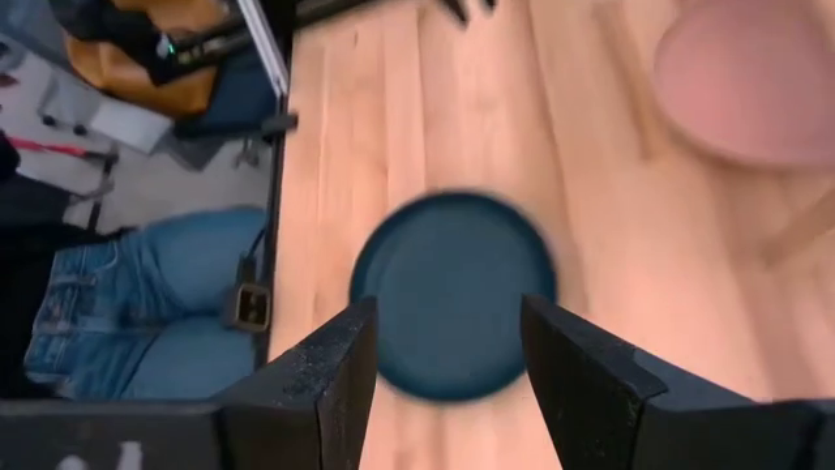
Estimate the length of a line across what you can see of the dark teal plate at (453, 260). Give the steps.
Real size ≈ 19.3 cm
Opposite edges: (418, 200), (496, 391)
Size in the image = √((496 − 418)² + (391 − 200)²) = 206 px
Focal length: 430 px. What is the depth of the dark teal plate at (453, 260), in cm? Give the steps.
Distance = focal length × real size ÷ size in the image = 430 × 19.3 ÷ 206 = 40.3 cm
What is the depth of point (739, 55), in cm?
38.2
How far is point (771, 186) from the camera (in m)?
0.341
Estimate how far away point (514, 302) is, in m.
0.377
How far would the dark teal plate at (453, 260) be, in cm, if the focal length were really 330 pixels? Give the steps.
Distance = focal length × real size ÷ size in the image = 330 × 19.3 ÷ 206 = 30.9 cm
